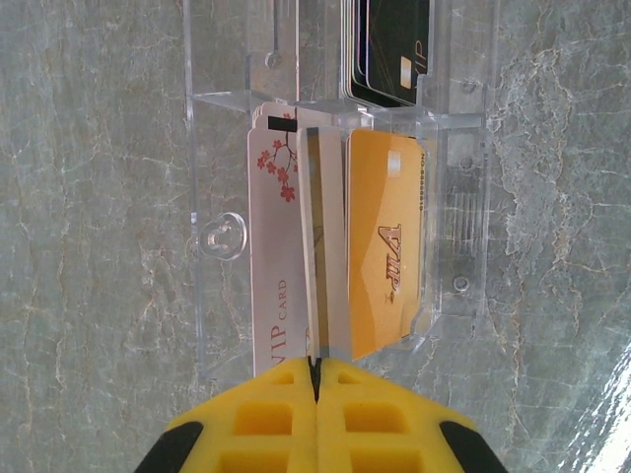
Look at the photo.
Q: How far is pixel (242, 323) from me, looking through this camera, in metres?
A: 0.247 metres
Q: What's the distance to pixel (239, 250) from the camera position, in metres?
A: 0.241 metres
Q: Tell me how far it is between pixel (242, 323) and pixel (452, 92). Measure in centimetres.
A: 18.1 centimetres
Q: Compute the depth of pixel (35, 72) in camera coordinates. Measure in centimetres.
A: 28.2 centimetres
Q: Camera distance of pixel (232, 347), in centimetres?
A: 25.2 centimetres
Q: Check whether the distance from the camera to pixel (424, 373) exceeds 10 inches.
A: No
